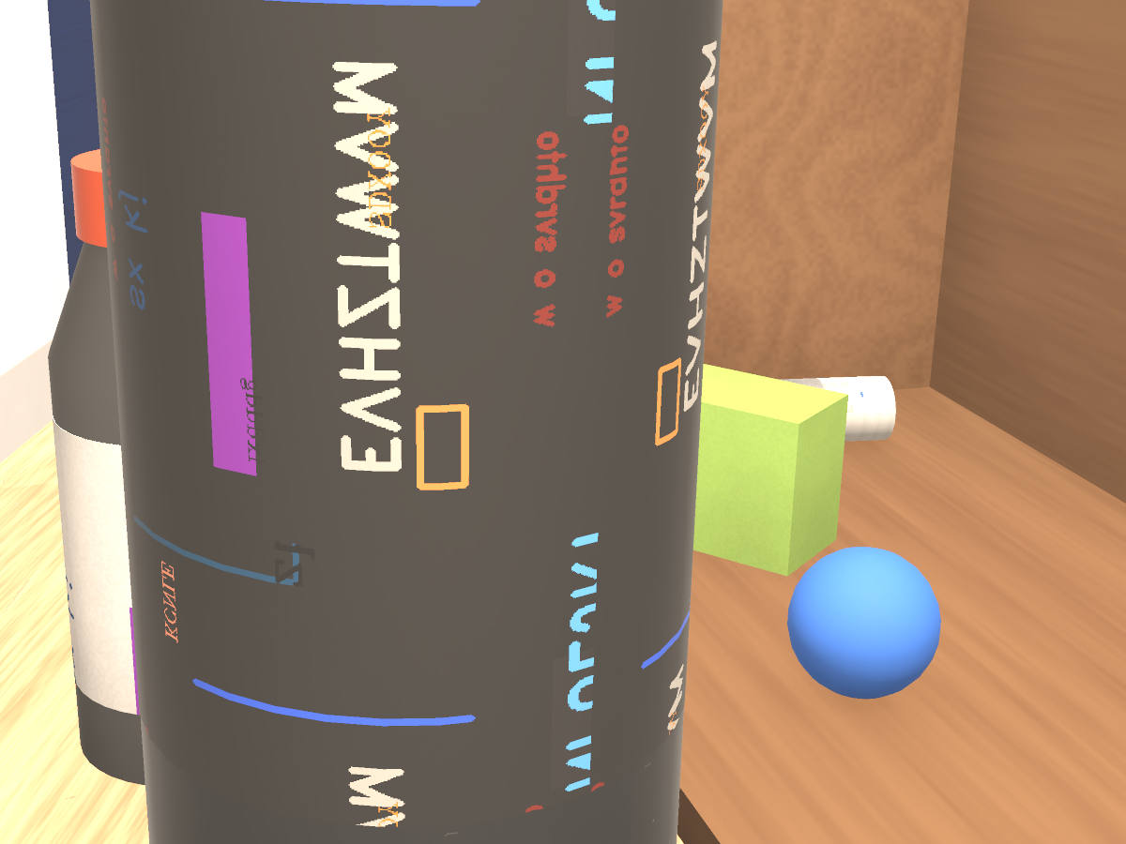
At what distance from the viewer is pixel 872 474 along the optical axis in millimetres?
445

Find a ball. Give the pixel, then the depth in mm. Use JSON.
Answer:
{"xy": [863, 623], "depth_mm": 311}

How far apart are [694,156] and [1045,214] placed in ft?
0.85

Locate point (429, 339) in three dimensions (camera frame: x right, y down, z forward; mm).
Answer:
(-17, -10, 204)

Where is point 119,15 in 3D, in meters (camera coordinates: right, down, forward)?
(-0.056, -0.051, 0.207)

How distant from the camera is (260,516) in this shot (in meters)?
0.21

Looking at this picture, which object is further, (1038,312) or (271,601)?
(1038,312)

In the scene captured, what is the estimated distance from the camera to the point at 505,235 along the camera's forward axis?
20.2 centimetres

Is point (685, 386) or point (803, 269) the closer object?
point (685, 386)

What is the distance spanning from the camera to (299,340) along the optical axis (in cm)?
20.5

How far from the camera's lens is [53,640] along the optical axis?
0.36 meters

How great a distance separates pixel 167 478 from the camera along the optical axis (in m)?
0.22

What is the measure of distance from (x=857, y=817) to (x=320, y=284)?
0.14 meters

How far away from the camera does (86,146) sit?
2994 mm

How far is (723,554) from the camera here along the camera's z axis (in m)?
0.39

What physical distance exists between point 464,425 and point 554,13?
0.05 metres

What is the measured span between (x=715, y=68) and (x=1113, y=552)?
8.72 inches

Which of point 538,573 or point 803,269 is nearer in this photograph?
point 538,573
